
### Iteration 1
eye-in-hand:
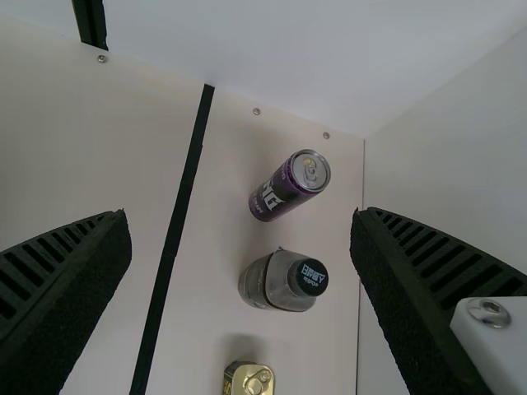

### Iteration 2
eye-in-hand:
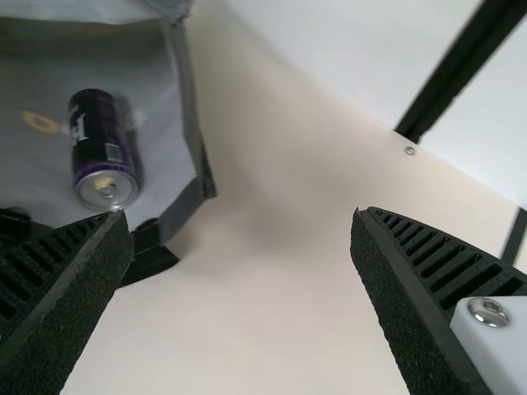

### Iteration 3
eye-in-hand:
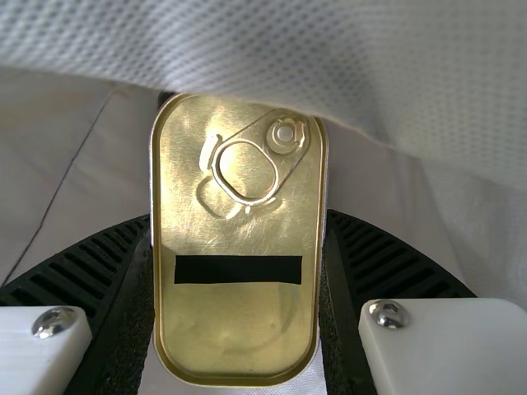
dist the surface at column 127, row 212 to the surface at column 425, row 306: 20.9 centimeters
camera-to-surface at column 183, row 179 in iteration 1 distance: 48.4 centimeters
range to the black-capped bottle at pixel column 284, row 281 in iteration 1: 34.3 centimeters
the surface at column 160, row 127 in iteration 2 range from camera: 40.2 centimeters
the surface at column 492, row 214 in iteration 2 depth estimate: 42.3 centimeters
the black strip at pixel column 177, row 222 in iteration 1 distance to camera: 46.1 centimeters
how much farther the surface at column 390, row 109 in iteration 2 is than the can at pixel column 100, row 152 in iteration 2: 14.4 centimeters
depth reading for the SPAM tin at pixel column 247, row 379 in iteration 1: 38.7 centimeters
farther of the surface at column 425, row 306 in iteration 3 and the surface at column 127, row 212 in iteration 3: The surface at column 127, row 212 in iteration 3
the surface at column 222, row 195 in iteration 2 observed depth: 39.7 centimeters
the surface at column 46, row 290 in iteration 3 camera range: 7.6 centimeters
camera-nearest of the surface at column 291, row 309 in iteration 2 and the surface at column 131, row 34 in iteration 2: The surface at column 291, row 309 in iteration 2
